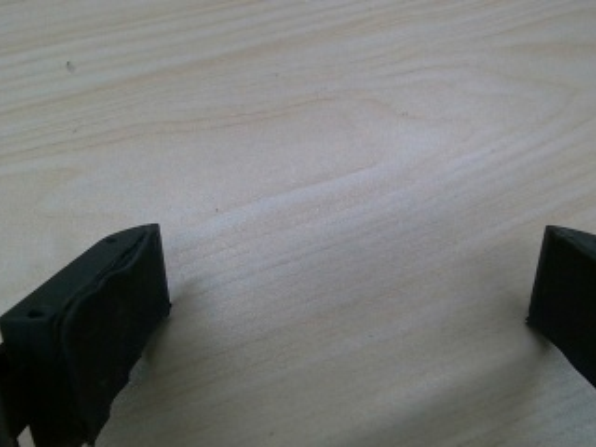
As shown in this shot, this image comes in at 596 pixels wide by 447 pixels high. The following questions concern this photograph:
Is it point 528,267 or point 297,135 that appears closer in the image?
point 528,267

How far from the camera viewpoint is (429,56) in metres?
0.139

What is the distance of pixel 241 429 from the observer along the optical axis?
0.300 ft

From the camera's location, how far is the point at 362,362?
0.097m

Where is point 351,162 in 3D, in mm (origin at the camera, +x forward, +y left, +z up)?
(121, -16, 18)

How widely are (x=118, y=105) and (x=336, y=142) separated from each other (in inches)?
2.86

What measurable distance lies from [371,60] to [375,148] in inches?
1.45

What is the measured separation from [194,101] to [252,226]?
5.0 centimetres

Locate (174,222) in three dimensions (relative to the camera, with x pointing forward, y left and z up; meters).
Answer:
(0.115, 0.035, 0.000)

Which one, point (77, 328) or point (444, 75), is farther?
point (444, 75)

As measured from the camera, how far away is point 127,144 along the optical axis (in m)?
0.127

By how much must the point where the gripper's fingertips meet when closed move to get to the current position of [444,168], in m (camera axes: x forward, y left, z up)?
(0.006, -0.030, 0.024)

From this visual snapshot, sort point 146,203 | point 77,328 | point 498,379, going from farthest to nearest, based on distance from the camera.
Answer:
point 146,203 → point 498,379 → point 77,328

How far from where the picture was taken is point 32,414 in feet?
0.208

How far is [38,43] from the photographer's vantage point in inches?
5.82

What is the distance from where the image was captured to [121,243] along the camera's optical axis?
0.082 m

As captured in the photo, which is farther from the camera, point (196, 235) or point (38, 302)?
point (196, 235)

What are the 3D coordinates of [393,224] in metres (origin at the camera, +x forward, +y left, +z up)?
(0.112, -0.027, 0.000)

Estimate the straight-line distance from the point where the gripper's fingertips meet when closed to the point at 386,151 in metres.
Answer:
0.033

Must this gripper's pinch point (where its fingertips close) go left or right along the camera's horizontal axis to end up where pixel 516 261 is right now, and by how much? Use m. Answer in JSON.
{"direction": "right", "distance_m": 0.045}

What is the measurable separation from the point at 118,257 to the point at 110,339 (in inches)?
0.58

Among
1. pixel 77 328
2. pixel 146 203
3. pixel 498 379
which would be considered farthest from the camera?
pixel 146 203

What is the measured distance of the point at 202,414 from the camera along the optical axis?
9.3 cm

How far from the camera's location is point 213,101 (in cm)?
13.3

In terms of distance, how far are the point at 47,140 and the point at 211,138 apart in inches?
2.03

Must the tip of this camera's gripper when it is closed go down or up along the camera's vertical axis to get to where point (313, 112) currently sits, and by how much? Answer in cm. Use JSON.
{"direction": "up", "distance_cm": 4.3}
